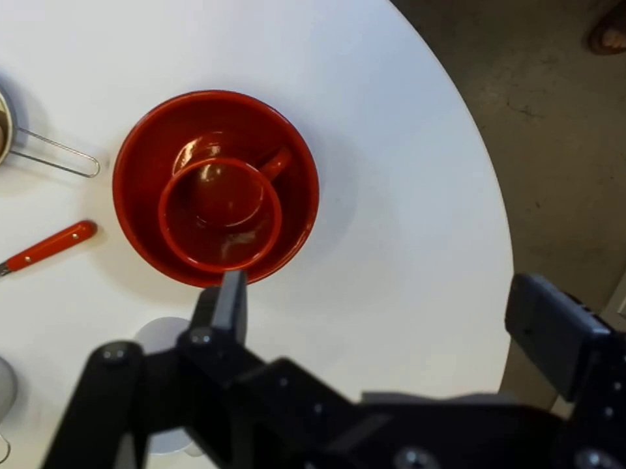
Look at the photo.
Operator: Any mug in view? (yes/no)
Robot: Yes.
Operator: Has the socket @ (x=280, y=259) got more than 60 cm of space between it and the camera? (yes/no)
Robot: I don't see a socket.
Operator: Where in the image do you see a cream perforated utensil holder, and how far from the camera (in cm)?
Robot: I can't spot any cream perforated utensil holder.
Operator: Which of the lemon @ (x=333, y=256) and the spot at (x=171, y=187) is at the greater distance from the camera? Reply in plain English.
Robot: This photo doesn't show any lemon.
